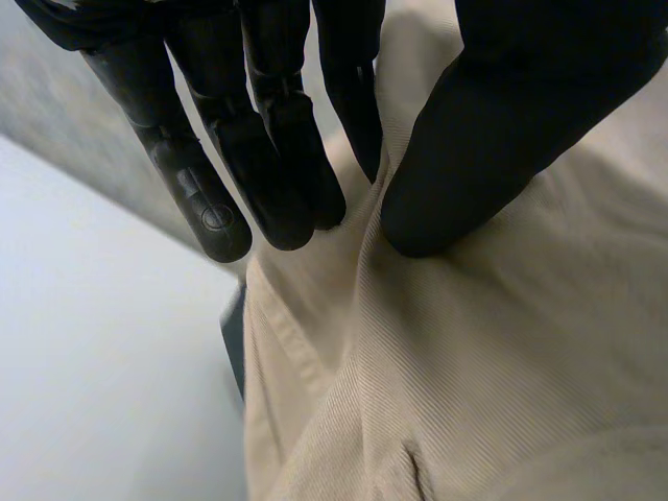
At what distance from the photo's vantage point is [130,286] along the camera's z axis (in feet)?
1.395

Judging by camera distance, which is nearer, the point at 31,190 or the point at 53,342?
the point at 53,342

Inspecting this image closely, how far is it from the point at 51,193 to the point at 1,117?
0.098 meters

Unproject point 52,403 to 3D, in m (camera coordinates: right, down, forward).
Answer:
(-0.233, 0.123, 0.334)

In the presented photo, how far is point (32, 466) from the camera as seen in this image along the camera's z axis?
1.005 ft

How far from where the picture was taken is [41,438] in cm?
31.9

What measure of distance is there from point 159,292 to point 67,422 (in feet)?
0.477

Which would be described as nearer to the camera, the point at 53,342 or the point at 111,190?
the point at 53,342

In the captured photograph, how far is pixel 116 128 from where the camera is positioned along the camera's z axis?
0.458 m

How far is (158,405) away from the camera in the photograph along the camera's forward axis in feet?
1.248

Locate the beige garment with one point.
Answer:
[501,365]

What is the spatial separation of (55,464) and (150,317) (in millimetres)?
146

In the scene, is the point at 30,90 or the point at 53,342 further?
the point at 30,90

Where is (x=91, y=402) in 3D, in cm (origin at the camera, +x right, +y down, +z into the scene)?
(-21.0, 12.8, 35.1)

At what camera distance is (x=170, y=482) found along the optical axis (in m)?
0.354

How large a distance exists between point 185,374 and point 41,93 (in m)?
0.340

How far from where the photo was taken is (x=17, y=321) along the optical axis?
13.69 inches

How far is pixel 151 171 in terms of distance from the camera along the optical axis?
1.560 feet
